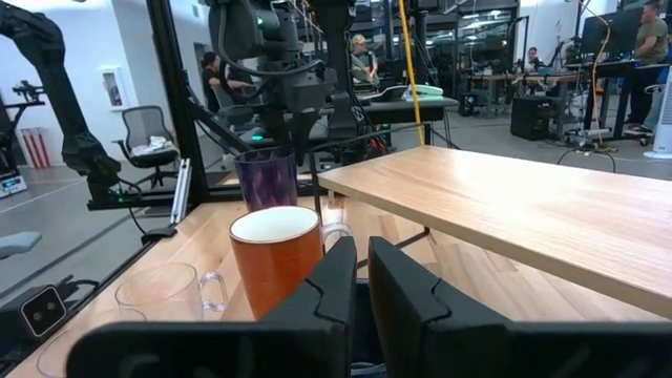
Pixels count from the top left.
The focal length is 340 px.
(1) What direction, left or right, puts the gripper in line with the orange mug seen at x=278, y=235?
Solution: In this image, the orange mug seen at x=278, y=235 sits on the gripper's left.
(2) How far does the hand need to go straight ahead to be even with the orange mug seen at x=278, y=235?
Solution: Along the tool axis, the orange mug seen at x=278, y=235 sits beyond the tool tip by 0.199 m.
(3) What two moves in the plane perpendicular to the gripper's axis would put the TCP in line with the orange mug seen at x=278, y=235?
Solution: To line the gripper up with the orange mug seen at x=278, y=235 in its own frame, it should move 0.065 m left and 0.102 m down.
